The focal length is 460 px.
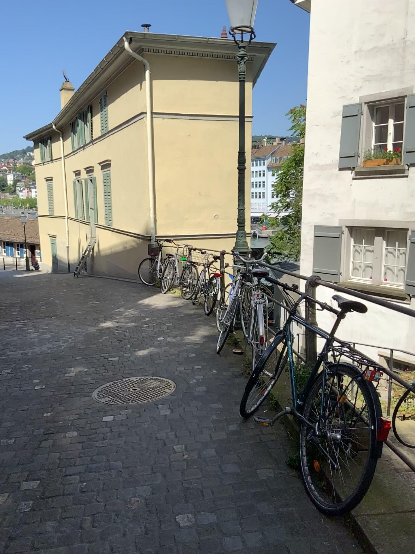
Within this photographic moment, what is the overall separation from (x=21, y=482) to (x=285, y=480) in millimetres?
1473

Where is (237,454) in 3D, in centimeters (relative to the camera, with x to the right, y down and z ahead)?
(18, 107, 278)

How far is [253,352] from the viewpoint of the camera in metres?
4.37

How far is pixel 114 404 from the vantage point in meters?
3.66

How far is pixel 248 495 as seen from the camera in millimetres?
2363

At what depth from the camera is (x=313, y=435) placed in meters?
2.48

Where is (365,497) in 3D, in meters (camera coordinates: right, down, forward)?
(0.75, 1.07, 2.22)

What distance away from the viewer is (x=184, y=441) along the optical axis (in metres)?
2.97

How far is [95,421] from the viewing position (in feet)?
11.0

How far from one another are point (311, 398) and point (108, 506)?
121 cm

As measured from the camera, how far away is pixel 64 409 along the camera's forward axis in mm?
3635

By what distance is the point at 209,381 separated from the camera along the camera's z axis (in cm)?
416

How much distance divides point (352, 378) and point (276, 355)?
3.90 feet

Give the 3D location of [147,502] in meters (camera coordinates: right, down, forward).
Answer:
(-0.31, 1.15, 2.35)

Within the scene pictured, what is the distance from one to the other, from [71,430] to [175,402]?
2.67 ft

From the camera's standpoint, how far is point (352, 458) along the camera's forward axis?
2.54 meters
